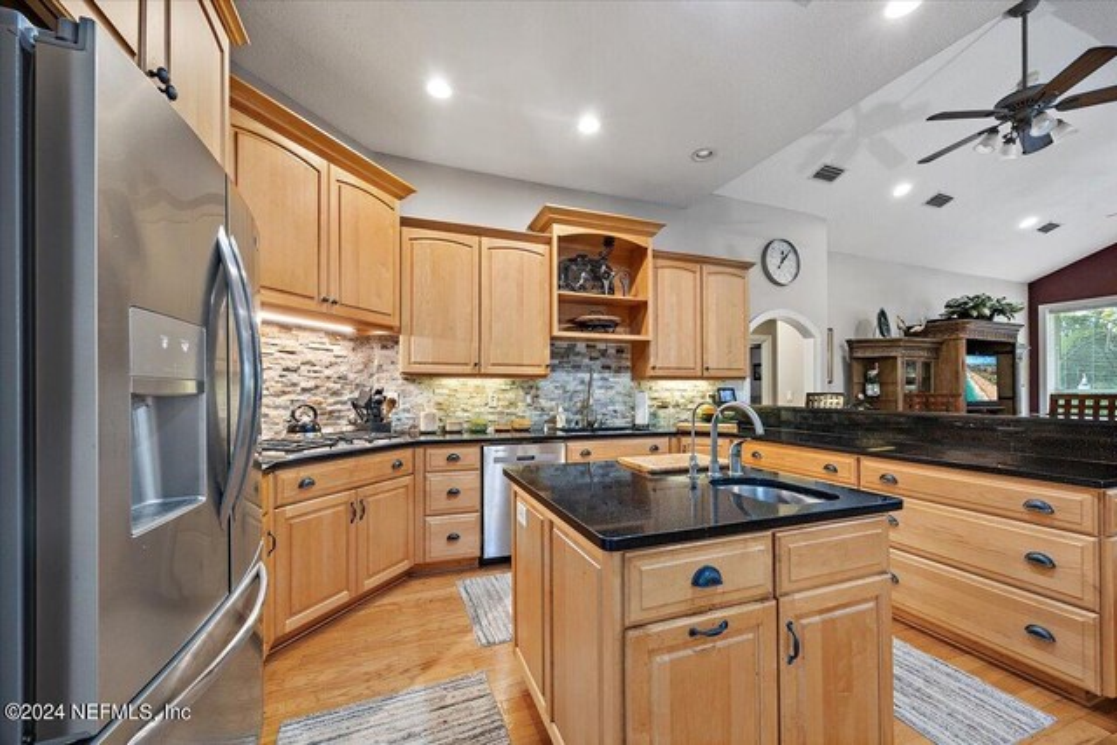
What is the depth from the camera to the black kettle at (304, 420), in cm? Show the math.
Edge pixels: (286, 426), (321, 426)
Real size parallel to the image plane ~ 21.8 cm
Size in the image = 321 - 286 = 35 px
Focal length ~ 450 px
Depth = focal length * real size / size in the image = 450 * 21.8 / 35 = 280.3 cm
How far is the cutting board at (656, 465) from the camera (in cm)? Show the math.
Edge pixels: (615, 461), (709, 457)
Real size parallel to the image plane ~ 39.6 cm
Size in the image = sqrt((709 - 615)**2 + (461 - 457)**2) = 94 px
Depth = focal length * real size / size in the image = 450 * 39.6 / 94 = 189.6 cm
